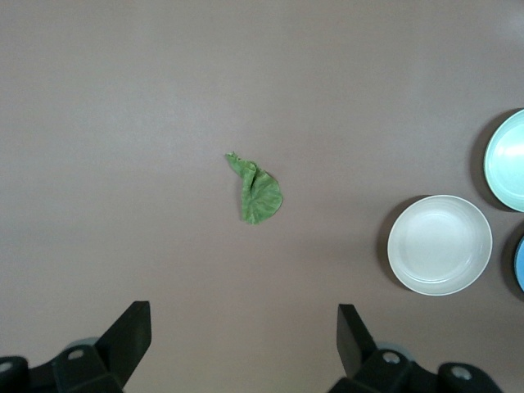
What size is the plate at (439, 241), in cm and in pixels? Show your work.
True size ≈ 19.7 cm
Edges: (387, 245), (491, 245)
Size in pixels = 491 - 387 = 104 px
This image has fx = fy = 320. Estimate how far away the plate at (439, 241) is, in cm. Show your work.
Distance = focal length · true size / size in pixels = 320 · 19.7 / 104 = 60.6 cm
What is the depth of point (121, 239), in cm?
63.9
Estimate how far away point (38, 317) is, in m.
0.665
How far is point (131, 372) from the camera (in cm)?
13.1
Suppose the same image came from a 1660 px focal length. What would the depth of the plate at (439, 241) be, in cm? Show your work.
Distance = focal length · true size / size in pixels = 1660 · 19.7 / 104 = 314.4 cm
